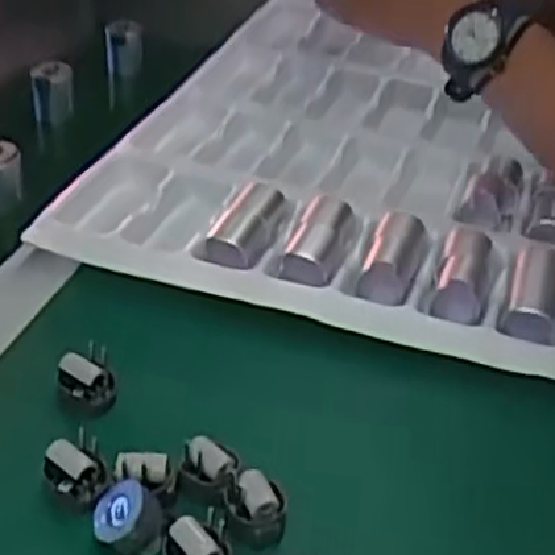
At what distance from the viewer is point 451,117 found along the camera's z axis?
0.728 meters

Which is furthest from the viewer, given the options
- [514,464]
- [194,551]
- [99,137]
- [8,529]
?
[99,137]

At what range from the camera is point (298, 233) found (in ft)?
1.833

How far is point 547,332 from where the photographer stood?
0.504 m

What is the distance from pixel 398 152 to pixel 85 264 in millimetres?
260

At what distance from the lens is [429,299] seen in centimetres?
53.9

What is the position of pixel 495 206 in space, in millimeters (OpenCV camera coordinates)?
(140, -46, 618)

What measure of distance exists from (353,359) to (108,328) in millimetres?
133

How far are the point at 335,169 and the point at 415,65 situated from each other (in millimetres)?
165

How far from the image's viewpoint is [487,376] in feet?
1.595

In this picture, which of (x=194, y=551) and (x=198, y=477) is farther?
(x=198, y=477)

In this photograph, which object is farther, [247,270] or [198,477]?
[247,270]

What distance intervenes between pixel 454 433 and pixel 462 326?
6.1 cm

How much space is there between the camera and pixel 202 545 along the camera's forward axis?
14.77 inches

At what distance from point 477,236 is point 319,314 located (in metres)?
0.120

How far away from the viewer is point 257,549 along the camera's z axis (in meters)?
0.401

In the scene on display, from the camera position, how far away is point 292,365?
50.6 cm

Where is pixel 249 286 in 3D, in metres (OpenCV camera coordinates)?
(-0.015, 0.005, 0.527)

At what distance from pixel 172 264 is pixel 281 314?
69 millimetres

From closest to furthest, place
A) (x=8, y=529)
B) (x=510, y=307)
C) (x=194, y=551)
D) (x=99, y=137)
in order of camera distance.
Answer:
(x=194, y=551)
(x=8, y=529)
(x=510, y=307)
(x=99, y=137)

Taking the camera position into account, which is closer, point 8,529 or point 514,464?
point 8,529

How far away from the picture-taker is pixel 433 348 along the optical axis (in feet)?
1.634

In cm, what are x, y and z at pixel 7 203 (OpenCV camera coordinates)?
(-16.9, -4.6, 62.1)
